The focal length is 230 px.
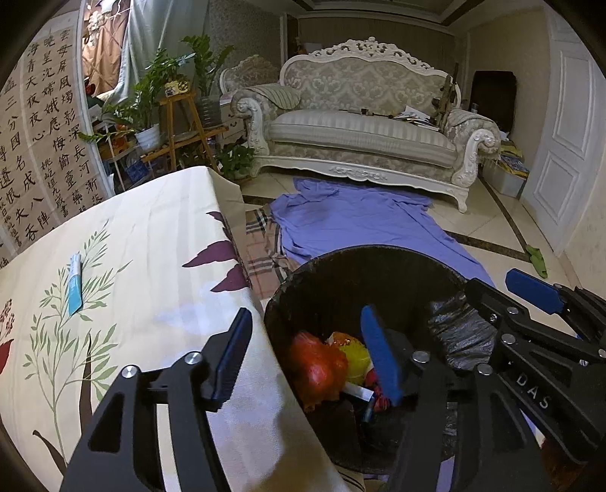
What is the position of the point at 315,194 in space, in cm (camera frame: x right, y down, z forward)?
(6.0, -38.6, 146.4)

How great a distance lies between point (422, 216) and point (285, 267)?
90.4cm

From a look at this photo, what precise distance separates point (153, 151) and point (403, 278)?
1.348m

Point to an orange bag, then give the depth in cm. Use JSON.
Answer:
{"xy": [318, 363], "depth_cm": 24.2}

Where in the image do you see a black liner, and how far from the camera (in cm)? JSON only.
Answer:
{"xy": [382, 261], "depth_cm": 30.2}

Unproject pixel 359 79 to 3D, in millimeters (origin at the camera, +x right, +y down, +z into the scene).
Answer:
(448, -1487, 1520)

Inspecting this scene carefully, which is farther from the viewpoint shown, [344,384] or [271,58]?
[271,58]

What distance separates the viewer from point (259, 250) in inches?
43.84

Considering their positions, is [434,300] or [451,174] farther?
[451,174]

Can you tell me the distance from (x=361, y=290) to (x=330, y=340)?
0.091 meters

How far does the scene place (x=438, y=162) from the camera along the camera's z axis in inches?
47.97

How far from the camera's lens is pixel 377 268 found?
0.306 meters

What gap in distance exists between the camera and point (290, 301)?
0.260 metres

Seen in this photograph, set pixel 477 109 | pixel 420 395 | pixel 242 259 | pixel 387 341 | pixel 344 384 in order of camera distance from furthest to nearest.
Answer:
1. pixel 477 109
2. pixel 242 259
3. pixel 344 384
4. pixel 387 341
5. pixel 420 395

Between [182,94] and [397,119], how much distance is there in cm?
142.8

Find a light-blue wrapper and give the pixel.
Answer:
[75,284]

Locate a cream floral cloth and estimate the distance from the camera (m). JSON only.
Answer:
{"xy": [151, 265], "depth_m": 0.185}

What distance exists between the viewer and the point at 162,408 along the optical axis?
9.8cm

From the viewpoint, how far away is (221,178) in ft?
1.356

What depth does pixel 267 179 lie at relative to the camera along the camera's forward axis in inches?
65.22

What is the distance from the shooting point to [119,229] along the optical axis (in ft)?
0.764
